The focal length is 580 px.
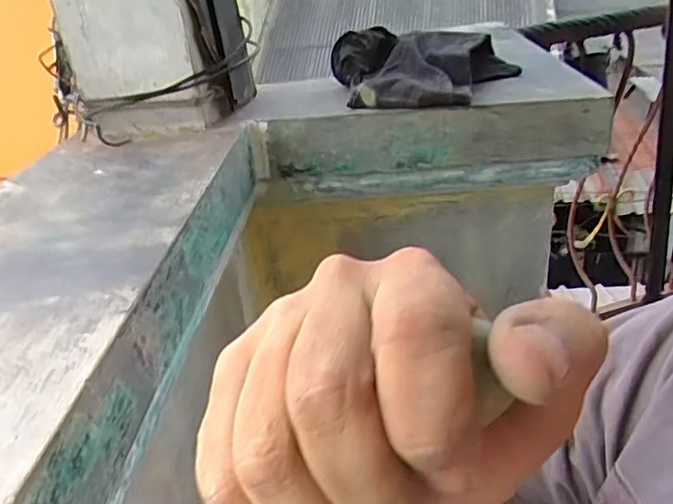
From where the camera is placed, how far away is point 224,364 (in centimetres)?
16.1

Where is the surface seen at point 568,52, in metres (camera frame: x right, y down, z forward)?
(0.547, -0.470, 1.356)

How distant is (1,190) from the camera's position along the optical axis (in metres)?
0.564

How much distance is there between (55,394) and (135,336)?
0.231 ft

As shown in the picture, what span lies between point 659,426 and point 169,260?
0.319 meters

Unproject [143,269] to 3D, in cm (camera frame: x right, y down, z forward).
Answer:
(-13.3, 1.2, 39.7)

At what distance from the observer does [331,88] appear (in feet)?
2.602

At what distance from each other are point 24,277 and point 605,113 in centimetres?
64.3

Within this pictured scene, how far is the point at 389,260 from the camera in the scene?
0.168 meters

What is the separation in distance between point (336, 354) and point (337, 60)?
72.4cm

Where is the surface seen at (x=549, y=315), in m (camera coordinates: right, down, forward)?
(0.050, 0.015, 0.134)

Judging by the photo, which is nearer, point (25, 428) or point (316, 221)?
point (25, 428)

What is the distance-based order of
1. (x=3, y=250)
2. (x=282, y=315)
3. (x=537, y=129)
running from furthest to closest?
(x=537, y=129) > (x=3, y=250) > (x=282, y=315)

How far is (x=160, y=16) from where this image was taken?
2.039 feet

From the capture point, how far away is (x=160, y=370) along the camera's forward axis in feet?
1.270

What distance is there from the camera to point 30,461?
0.250 meters

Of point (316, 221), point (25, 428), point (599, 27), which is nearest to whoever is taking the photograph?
point (25, 428)

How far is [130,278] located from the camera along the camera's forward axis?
38.6 centimetres

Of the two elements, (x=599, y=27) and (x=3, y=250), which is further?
(x=599, y=27)

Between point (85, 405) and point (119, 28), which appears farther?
point (119, 28)

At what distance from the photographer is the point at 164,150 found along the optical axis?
62.5 centimetres

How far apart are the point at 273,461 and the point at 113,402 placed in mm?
227

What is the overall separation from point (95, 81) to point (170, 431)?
399mm
